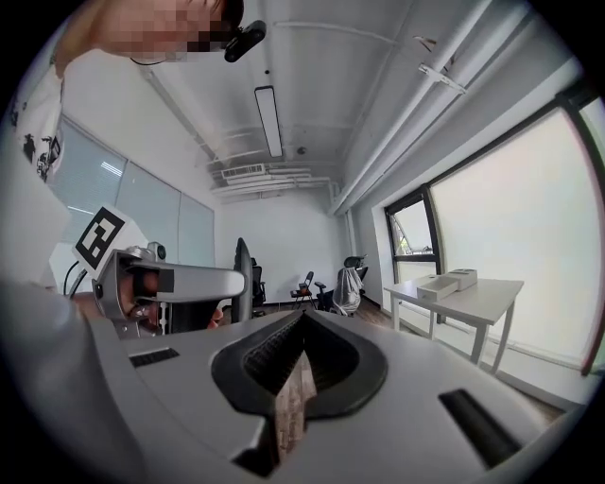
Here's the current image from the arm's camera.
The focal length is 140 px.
Which is nearer in depth, the surface at (x=305, y=179) or the surface at (x=378, y=168)? -> the surface at (x=378, y=168)
Which is nearer to the camera, would you say: the surface at (x=405, y=286) or the surface at (x=344, y=216)? -> the surface at (x=405, y=286)
What's the depth of the surface at (x=414, y=204) in this frame? In feet, please. -> 5.5 feet
How far away from the viewer does the surface at (x=307, y=291) sit? In feet, please. -> 8.5 feet
Tell me the distance from the viewpoint to the surface at (x=191, y=183). In feet, please. -> 7.1 feet
